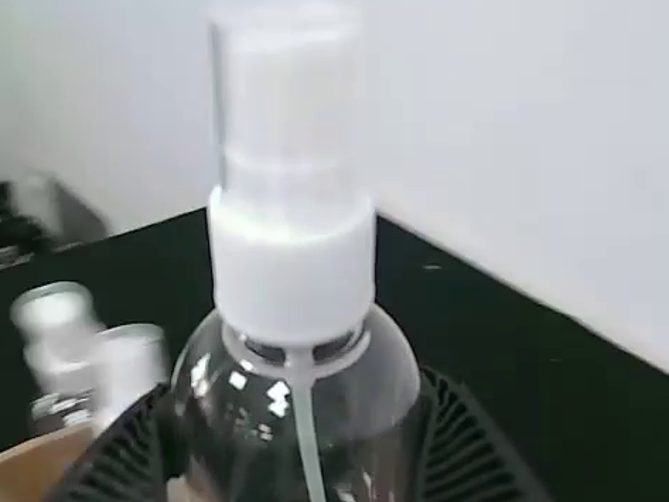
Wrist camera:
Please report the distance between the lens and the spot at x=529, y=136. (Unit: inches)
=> Maybe 17.7 inches.
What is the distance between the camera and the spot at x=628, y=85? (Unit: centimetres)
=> It's about 39.4 centimetres away.
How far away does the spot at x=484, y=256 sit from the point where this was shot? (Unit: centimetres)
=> Close to 51.4 centimetres.
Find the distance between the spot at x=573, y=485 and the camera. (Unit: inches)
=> That's 12.4 inches.
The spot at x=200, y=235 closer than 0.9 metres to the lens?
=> Yes
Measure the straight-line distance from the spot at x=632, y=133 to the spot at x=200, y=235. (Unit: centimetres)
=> Roughly 30.0 centimetres in a straight line.
